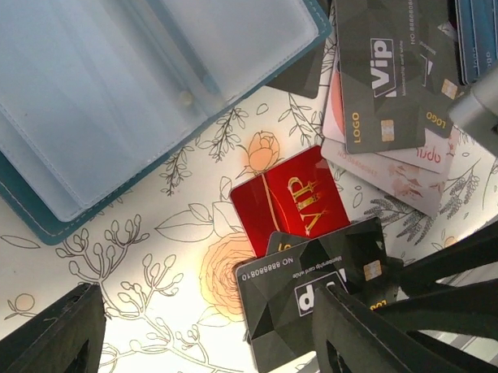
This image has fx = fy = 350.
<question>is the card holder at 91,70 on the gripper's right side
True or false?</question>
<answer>false</answer>
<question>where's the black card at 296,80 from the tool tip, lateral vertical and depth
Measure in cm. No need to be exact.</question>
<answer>4 to the right, then 4 up, then 10 forward</answer>
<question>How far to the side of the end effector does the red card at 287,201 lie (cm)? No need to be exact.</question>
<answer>4 to the right</answer>
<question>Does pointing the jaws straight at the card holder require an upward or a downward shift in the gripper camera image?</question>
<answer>up</answer>
